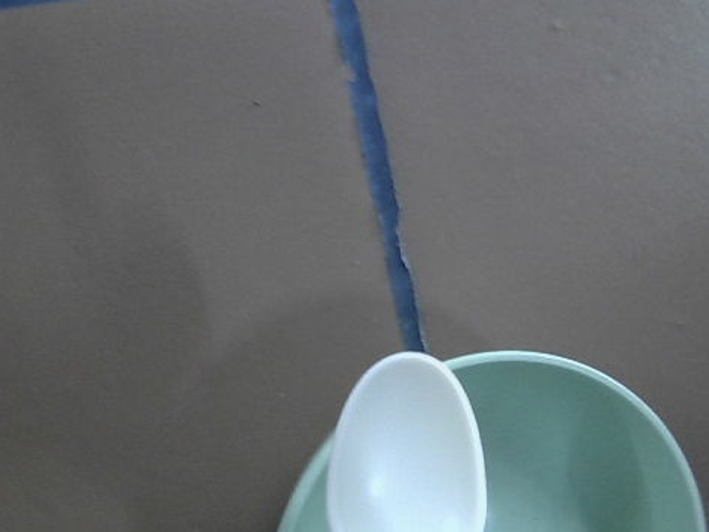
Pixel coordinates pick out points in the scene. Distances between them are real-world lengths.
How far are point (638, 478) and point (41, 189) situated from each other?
0.704 feet

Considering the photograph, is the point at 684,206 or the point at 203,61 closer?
the point at 203,61

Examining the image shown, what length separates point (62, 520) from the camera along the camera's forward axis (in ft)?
0.739

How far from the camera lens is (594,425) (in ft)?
0.736

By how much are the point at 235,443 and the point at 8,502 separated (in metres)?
0.073

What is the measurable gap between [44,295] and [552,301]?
0.180 metres

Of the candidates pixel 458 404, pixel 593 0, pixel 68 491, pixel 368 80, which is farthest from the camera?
pixel 593 0

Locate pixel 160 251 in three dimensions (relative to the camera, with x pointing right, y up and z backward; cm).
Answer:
(-6.5, 0.5, -23.6)

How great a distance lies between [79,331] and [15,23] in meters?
0.100

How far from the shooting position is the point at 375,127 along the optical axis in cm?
25.4

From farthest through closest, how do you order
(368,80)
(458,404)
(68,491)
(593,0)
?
(593,0) > (368,80) > (68,491) > (458,404)

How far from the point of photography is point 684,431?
0.277 meters

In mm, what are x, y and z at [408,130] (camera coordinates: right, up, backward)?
(20, 49, -257)

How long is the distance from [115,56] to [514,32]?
0.469ft

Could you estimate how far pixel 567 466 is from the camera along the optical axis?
0.244m

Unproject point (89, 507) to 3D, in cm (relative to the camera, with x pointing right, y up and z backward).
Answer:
(-8.7, -7.9, -22.7)

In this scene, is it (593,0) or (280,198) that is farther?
(593,0)

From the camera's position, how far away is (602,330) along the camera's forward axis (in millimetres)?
271

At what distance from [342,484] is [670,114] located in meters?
0.211

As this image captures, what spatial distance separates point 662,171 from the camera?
279 mm

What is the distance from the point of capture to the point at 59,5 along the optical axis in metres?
0.233

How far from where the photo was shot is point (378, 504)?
148 millimetres

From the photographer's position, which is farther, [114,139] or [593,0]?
[593,0]
